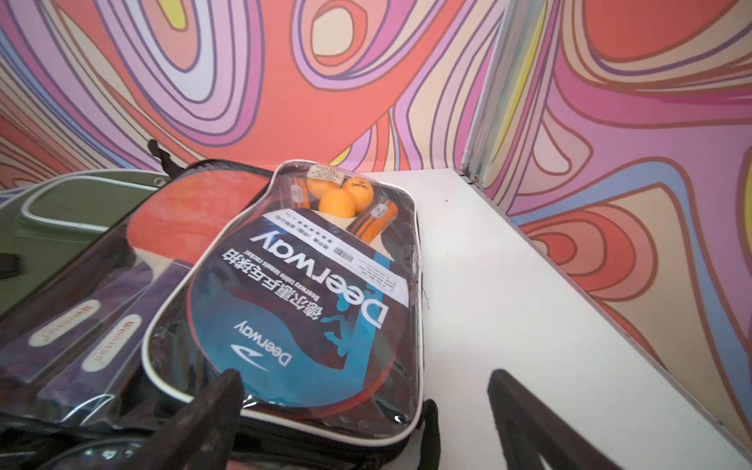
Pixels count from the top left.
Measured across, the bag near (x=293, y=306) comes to 16.9 centimeters.
